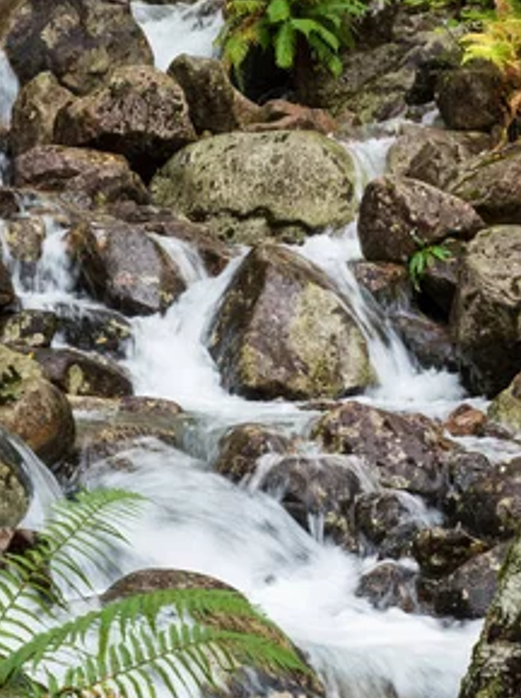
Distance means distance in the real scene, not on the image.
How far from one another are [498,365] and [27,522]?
13.3 feet

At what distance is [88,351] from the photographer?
9376 mm

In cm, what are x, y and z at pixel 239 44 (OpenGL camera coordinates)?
(-23, 348, -1418)

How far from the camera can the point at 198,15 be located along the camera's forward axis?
1550 cm

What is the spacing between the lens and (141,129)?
11.9 meters

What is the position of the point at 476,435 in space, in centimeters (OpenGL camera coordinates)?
(145, -58, -842)

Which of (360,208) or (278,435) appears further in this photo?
(360,208)

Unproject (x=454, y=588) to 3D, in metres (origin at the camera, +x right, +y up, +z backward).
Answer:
(0.97, -1.19, -6.33)

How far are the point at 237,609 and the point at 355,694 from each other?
8.49 ft

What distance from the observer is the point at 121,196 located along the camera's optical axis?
11459 millimetres

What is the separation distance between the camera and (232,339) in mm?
9291

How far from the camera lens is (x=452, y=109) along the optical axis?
12.7 m

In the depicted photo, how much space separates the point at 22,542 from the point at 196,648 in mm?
2865

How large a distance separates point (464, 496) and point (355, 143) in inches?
245

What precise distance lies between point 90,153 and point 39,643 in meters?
9.14

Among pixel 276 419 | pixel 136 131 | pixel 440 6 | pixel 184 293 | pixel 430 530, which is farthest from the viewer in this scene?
pixel 440 6

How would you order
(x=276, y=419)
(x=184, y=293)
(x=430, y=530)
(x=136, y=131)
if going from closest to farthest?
(x=430, y=530) → (x=276, y=419) → (x=184, y=293) → (x=136, y=131)

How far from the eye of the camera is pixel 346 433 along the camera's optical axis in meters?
7.74

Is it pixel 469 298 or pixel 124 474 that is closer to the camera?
pixel 124 474

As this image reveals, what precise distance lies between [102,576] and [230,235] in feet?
17.9

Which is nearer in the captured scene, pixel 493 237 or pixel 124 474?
pixel 124 474

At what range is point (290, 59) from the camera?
13.9 metres

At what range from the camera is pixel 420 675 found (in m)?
5.77
